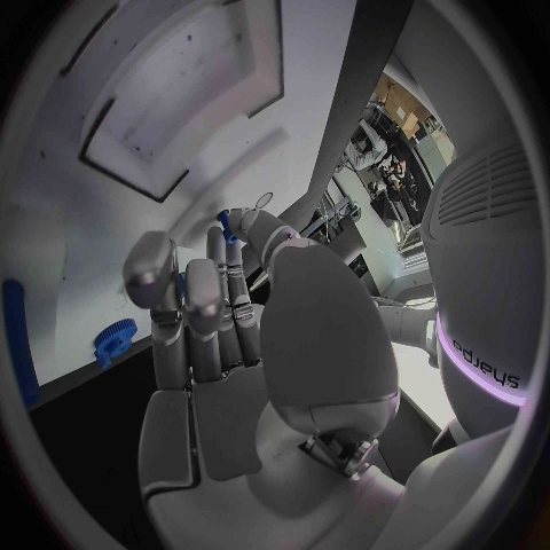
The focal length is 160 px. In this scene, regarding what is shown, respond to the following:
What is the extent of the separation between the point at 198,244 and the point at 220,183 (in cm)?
6.0

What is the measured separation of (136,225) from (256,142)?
87 mm

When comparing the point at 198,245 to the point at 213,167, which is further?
the point at 198,245

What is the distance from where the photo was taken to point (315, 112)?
9.6 cm

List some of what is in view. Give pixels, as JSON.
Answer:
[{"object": "board", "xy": [173, 70]}]

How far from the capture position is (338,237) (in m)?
1.409

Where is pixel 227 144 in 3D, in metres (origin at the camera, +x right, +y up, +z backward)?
(-0.026, 0.061, -0.076)

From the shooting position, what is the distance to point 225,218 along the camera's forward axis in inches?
4.72

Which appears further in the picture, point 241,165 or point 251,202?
point 251,202

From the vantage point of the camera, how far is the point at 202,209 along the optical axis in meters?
0.101

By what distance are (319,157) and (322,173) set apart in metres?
0.066

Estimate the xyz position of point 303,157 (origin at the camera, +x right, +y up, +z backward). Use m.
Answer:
(0.034, 0.101, -0.146)

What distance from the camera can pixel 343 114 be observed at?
0.389ft

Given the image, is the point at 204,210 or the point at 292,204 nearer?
the point at 204,210

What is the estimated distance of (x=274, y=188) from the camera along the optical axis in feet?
0.513

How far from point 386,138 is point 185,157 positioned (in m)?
3.005

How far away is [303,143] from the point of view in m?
0.124

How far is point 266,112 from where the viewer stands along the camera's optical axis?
7.2cm
